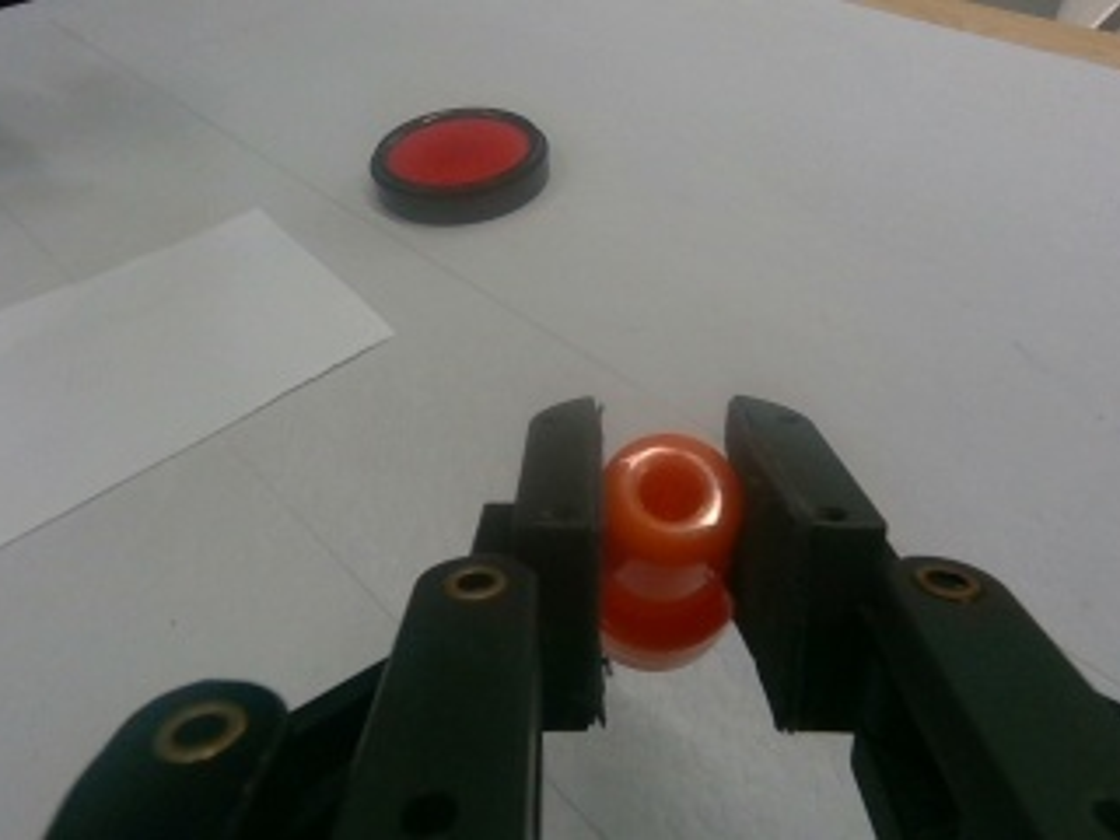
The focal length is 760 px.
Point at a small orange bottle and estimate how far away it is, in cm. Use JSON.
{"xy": [673, 495], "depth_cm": 9.7}
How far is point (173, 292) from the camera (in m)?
0.26
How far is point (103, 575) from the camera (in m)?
0.18
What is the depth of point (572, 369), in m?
0.22
